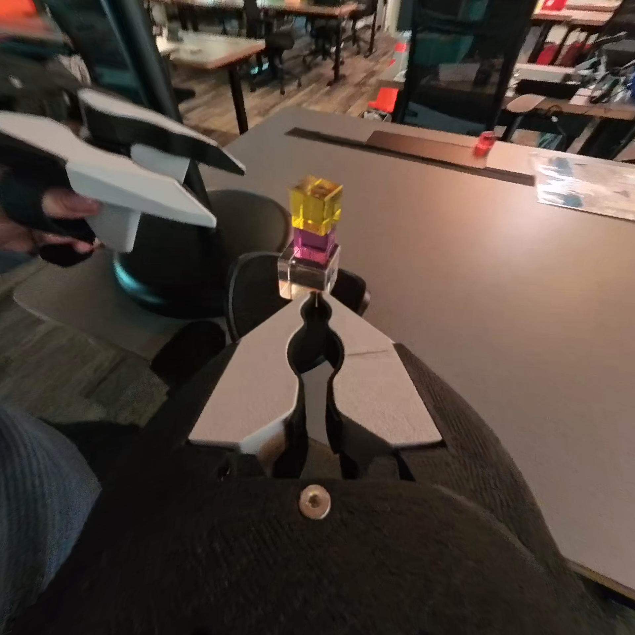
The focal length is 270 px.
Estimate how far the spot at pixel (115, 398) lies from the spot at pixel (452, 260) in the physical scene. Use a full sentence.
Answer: The distance from the spot at pixel (452, 260) to the spot at pixel (115, 398) is 1299mm.
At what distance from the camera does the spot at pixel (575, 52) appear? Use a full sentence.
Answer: In camera coordinates, the spot at pixel (575, 52) has a depth of 2832mm.
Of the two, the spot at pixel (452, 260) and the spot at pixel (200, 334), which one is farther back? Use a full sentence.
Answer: In this photo, of the spot at pixel (452, 260) and the spot at pixel (200, 334), the more distant one is the spot at pixel (452, 260).
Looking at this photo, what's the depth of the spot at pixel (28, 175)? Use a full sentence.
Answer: The distance between the camera and the spot at pixel (28, 175) comes out to 125mm.
